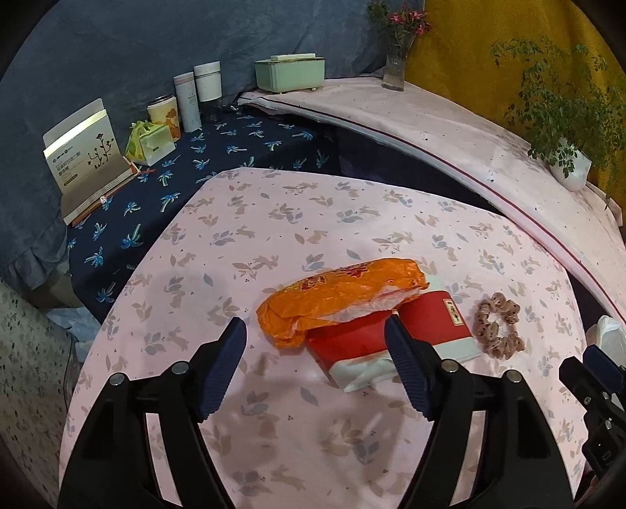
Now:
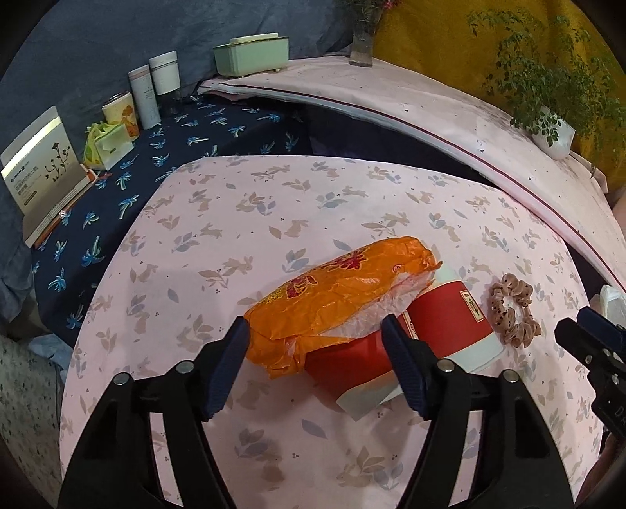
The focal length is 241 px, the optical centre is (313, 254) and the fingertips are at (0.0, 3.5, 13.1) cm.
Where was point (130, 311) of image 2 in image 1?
[167, 289]
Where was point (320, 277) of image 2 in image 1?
[329, 279]
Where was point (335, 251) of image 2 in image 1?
[346, 259]
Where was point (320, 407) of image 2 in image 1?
[317, 378]
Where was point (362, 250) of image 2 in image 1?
[367, 264]
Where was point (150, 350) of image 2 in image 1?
[183, 321]
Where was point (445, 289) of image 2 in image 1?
[430, 295]
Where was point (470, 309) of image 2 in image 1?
[450, 315]
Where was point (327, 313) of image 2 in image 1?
[325, 304]
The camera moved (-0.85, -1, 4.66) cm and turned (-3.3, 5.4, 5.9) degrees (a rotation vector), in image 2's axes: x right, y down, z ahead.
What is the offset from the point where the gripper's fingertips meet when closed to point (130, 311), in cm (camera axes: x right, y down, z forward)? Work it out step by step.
In image 1: (167, 289)
Lens distortion: too large to triangulate
Depth by eye: about 17.7 cm
Right of the camera: about -17.6 cm
Down from the camera: about 5.5 cm
From the fingertips = (right, down, depth) - fingertips = (-17.6, 5.5, 17.7) - (0.0, 3.5, 13.1) = (-17.6, 2.0, 4.6) cm
Would the fingertips close on that exact spot? no
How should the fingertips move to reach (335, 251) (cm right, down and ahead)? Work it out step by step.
In image 1: (346, 259)
Lens distortion: small
Corrected for the turn = (346, 259) rotated by (3.3, -5.4, -5.9) degrees = (323, 243)
Parallax in x = 323 - 335 = -12 px
Pixels from centre = 323 - 313 = 10 px
Depth = (focal length * move right - pixels from centre * move ahead) / parallax = (241 * (-0.85) - 10 * 4.66) / (-12) = (-204.85 - 46.6) / (-12) = -251.45 / (-12) = 21.0 cm
Right of the camera = (x - centre x) * depth / focal length = (335 - 313) * 21.0 / 241 = 1.9 cm
Down from the camera = (y - centre y) * depth / focal length = (251 - 254) * 21.0 / 241 = -0.3 cm
From the fingertips = (right, down, depth) - fingertips = (1.9, -0.3, 21.0) - (0.0, 3.5, 13.1) = (1.9, -3.8, 7.9) cm
Would the fingertips close on that exact spot? no
